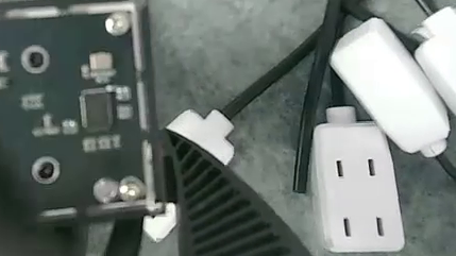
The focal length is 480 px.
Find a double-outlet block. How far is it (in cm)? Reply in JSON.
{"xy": [358, 184], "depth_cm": 18.4}
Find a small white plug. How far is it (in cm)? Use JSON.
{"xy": [199, 130], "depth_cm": 19.8}
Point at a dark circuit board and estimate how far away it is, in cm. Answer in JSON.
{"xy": [45, 106], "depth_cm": 10.0}
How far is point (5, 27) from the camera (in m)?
0.098
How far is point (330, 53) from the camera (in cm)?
19.5
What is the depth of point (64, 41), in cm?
10.0
